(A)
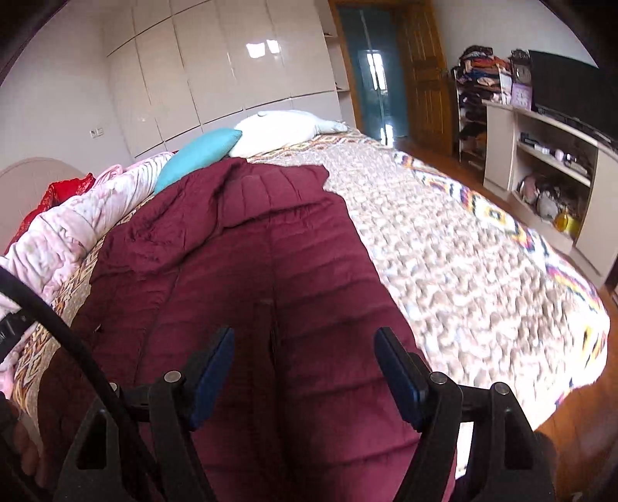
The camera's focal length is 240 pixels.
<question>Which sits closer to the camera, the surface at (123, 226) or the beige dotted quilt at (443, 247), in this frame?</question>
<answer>the beige dotted quilt at (443, 247)</answer>
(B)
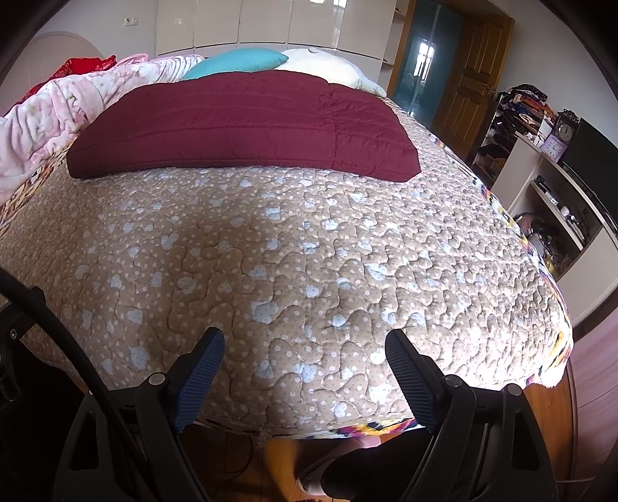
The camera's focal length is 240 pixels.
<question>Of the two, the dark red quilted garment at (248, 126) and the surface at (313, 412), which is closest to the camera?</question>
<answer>the surface at (313, 412)</answer>
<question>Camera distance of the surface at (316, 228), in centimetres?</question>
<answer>about 20.6 cm</answer>
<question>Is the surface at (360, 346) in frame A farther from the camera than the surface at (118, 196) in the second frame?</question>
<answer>no</answer>
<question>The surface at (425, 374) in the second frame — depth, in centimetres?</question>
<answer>about 7.3 cm</answer>
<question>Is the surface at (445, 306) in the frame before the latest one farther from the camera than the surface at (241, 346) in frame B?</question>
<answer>yes</answer>
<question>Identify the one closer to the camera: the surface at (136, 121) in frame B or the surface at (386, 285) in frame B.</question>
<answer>the surface at (386, 285) in frame B</answer>
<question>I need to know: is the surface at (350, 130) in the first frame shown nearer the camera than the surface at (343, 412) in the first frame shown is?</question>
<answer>no</answer>
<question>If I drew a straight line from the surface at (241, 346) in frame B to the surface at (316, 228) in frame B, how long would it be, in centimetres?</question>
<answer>about 11.8 cm</answer>
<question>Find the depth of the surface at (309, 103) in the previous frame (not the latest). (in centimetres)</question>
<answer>about 179.0 cm</answer>
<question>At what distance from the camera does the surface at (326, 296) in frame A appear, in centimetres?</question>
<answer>about 20.0 cm</answer>
